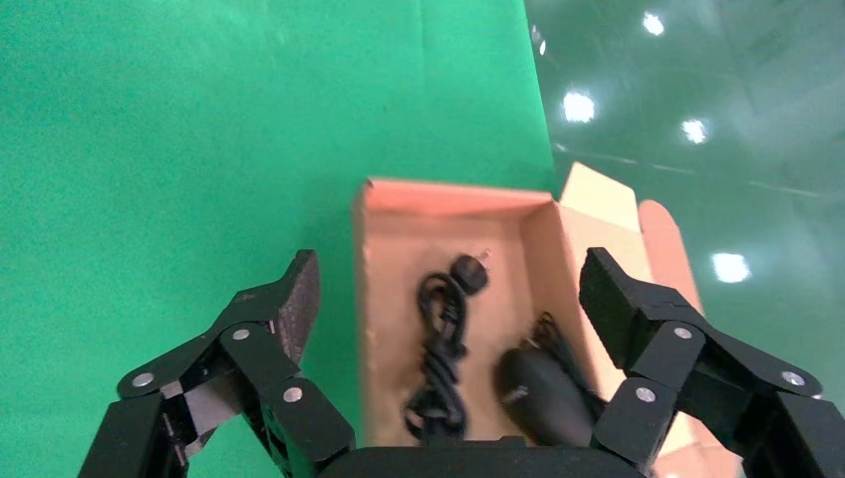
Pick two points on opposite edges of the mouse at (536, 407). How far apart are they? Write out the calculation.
Physical span ≈ 5.8 cm
Endpoints: (517, 426), (570, 377)
Span in the image = sqrt((570 - 517)^2 + (426 - 377)^2) = 72 px
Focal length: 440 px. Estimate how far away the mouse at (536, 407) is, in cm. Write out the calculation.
Distance from the camera = focal length * physical span / span in the image = 440 * 5.8 / 72 = 35.4 cm
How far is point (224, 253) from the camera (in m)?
0.32
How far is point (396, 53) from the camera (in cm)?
45.0
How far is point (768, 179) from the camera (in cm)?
65.6
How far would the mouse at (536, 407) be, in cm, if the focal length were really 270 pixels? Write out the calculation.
Distance from the camera = focal length * physical span / span in the image = 270 * 5.8 / 72 = 21.8 cm
